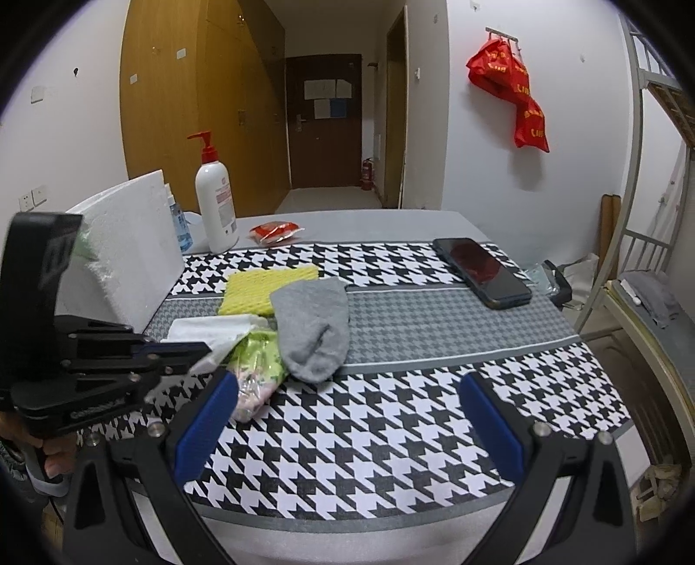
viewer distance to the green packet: 7.6 inches
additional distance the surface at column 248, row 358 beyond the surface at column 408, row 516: 2.9 inches
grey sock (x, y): column 312, row 328
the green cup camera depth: not in view
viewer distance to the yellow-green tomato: not in the image
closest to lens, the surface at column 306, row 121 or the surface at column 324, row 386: the surface at column 324, row 386
